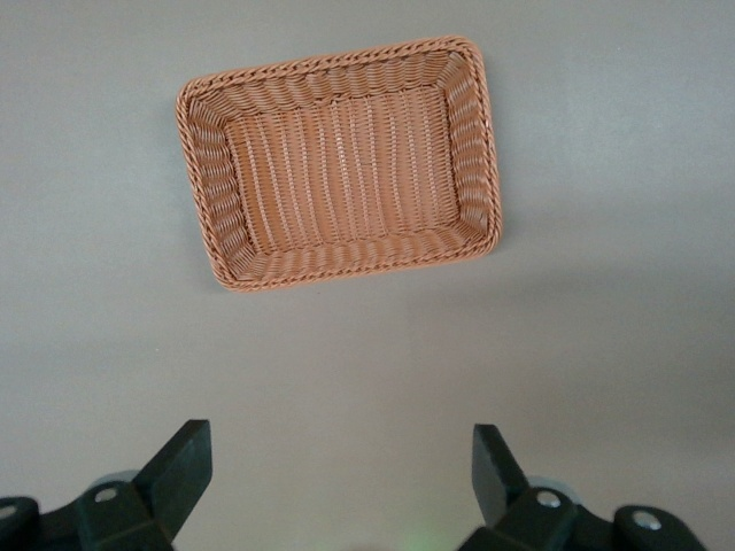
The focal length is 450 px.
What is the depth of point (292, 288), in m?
0.595
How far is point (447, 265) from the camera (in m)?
0.589
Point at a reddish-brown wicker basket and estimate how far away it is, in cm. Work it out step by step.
Position in the image: (340, 165)
Opposite edges: (193, 189), (492, 141)
Apparent size = sqrt((492 - 193)^2 + (189 - 141)^2) = 303 px
Physical size ≈ 34.2 cm
Distance from the camera = focal length * physical size / apparent size = 450 * 34.2 / 303 = 50.8 cm
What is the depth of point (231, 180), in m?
0.554
